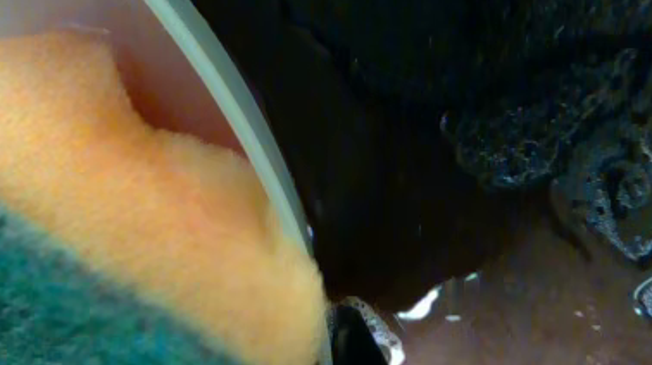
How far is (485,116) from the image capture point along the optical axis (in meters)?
0.075

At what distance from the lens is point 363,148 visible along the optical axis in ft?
0.254

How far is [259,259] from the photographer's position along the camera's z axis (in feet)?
0.225

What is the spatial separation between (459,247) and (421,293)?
11 mm

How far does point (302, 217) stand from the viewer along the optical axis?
0.264 feet

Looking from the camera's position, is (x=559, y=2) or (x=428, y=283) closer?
(x=559, y=2)

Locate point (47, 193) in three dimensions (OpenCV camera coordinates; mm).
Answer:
(-32, 1, 62)

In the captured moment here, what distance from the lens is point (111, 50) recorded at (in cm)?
7.7

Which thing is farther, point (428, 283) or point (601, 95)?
point (428, 283)

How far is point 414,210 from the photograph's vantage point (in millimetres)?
83

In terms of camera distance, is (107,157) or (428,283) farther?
(428,283)

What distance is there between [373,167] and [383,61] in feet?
0.049

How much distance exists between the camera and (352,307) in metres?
0.092

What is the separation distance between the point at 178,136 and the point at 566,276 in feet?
0.196

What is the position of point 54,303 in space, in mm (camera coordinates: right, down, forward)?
(-30, 13, 60)

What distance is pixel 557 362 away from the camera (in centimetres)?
9.4

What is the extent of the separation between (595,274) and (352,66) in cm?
4.7

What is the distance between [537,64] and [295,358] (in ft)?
0.153

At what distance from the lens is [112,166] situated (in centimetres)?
6.6

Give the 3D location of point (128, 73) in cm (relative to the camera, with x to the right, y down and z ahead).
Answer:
(-2.8, -1.5, 7.6)

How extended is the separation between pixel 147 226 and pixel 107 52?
0.029 meters
